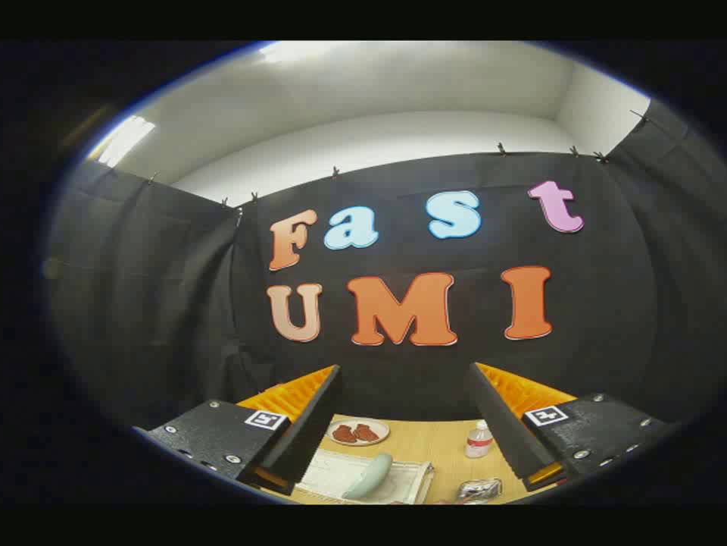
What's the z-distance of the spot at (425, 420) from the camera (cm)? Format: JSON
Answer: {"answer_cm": 65.7}
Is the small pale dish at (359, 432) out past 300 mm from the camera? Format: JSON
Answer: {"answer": true}
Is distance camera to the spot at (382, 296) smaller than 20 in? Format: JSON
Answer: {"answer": false}
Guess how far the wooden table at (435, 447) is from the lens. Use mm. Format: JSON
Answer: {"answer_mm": 534}
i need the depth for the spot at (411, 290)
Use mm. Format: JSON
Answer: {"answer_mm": 731}
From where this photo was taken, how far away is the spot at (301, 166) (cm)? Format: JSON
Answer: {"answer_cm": 131.5}
